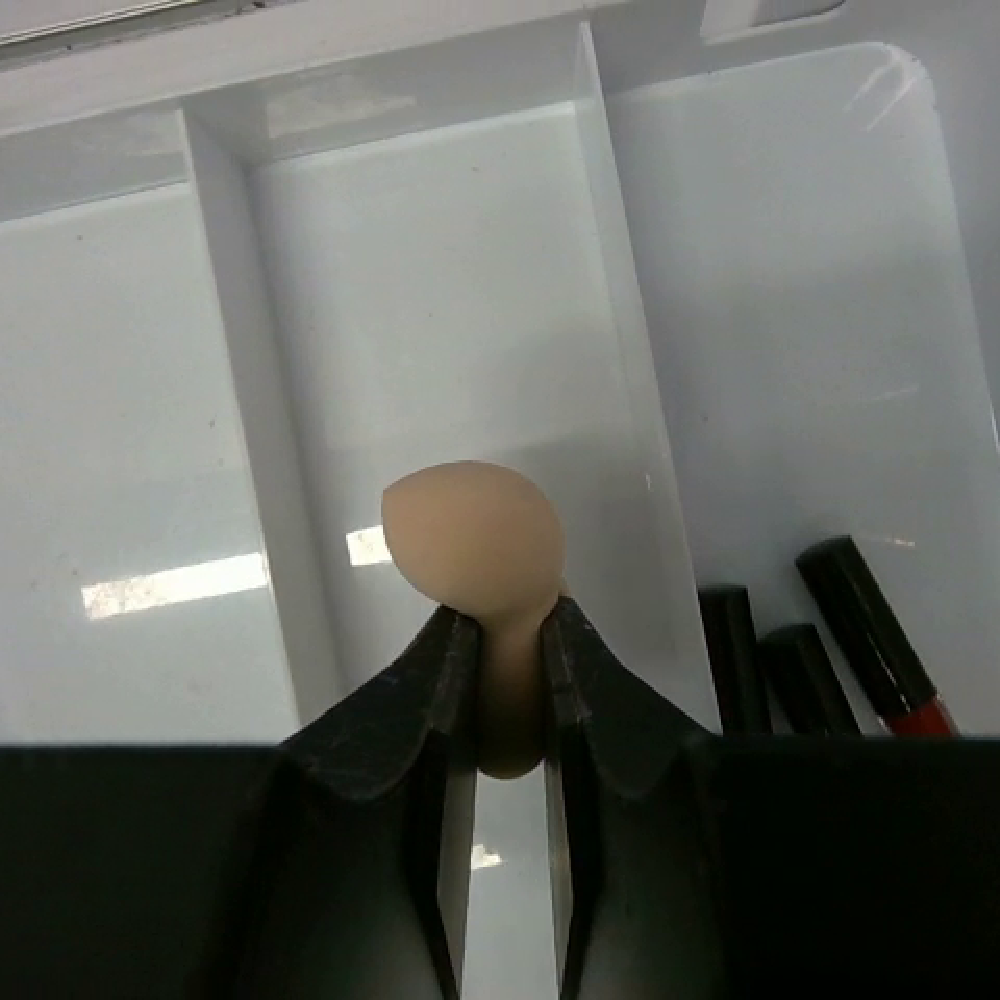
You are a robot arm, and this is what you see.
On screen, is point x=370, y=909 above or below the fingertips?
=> below
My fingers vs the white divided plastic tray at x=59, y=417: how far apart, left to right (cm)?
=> left: 11cm
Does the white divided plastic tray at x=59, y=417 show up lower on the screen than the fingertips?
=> no
